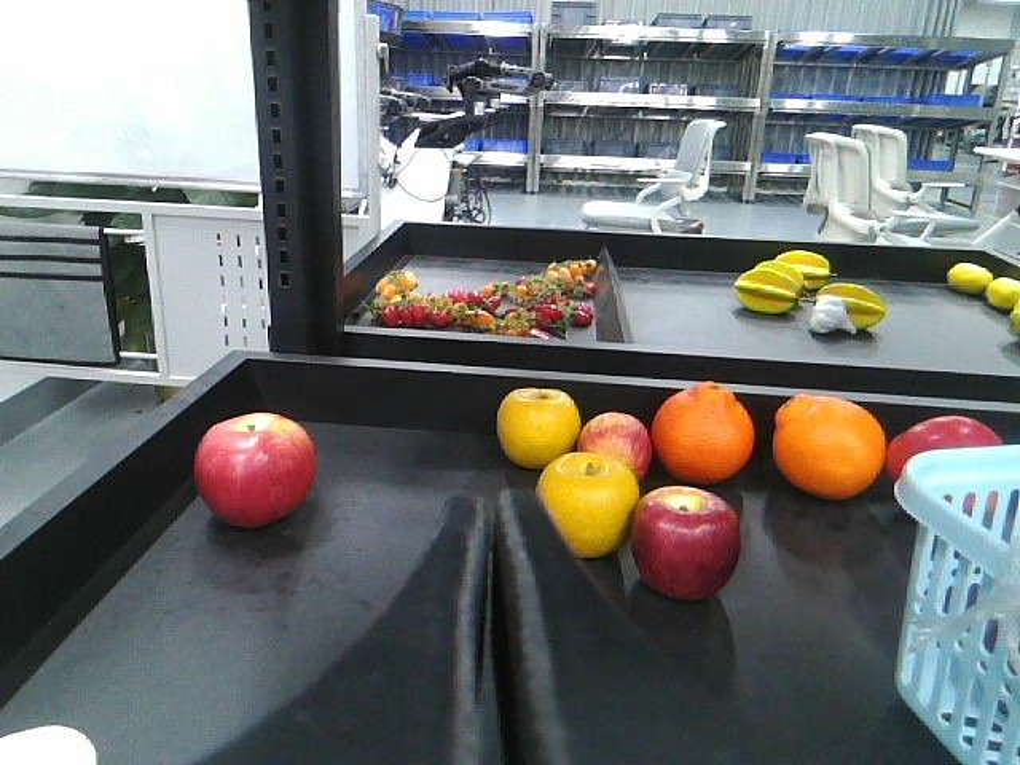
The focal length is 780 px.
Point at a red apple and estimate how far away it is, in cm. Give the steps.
Location: (687, 541)
Edges: (686, 486), (686, 600)
Apparent size = 600 - 486 = 114 px
Physical size ≈ 8.2 cm
Distance from the camera = focal length × physical size / apparent size = 780 × 8.2 / 114 = 56.1 cm
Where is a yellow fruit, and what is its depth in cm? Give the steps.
Location: (587, 502)
Edges: (569, 453), (620, 544)
Apparent size = √((620 - 569)² + (544 - 453)²) = 104 px
Physical size ≈ 8.2 cm
Distance from the camera = focal length × physical size / apparent size = 780 × 8.2 / 104 = 61.5 cm
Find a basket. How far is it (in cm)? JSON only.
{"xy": [963, 606], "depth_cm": 42.3}
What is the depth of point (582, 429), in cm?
75.5
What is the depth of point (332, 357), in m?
0.85
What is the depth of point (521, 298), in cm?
128.3
